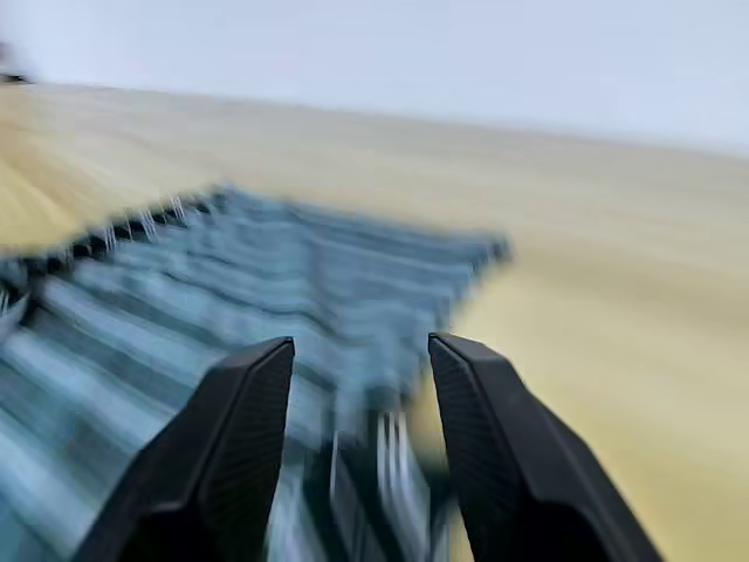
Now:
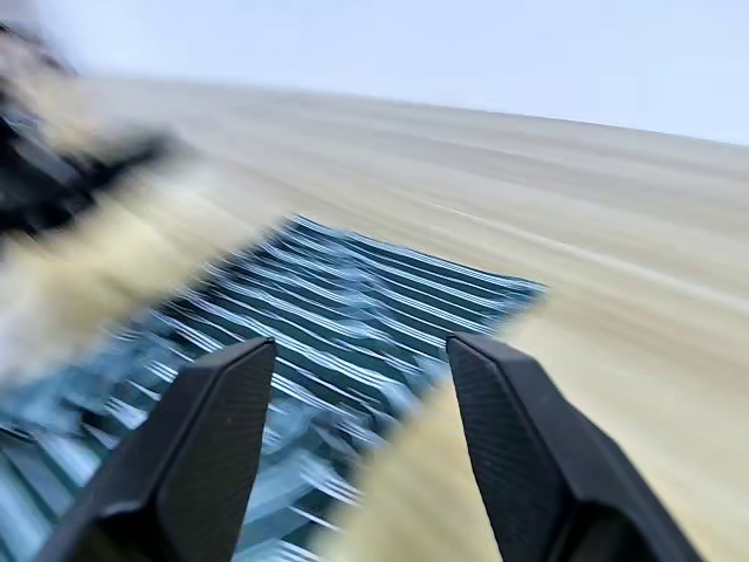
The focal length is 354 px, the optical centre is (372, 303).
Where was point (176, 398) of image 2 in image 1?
on the gripper
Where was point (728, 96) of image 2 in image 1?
[683, 61]
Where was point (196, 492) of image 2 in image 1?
on the gripper
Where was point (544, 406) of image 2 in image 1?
on the gripper
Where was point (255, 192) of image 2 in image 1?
[179, 167]
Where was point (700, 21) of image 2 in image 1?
out of view
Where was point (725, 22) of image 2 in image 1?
out of view
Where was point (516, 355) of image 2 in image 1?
on the gripper
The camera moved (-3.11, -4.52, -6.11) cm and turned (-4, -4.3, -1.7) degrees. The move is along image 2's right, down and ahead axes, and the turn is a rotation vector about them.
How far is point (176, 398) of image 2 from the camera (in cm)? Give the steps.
In image 1: it moves with the camera, so can't triangulate
Depth by eye ≈ 6.5 cm
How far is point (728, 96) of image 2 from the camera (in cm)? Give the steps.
In image 1: (683, 61)
Lens distortion: too large to triangulate
Depth by eye ≈ 41.0 cm
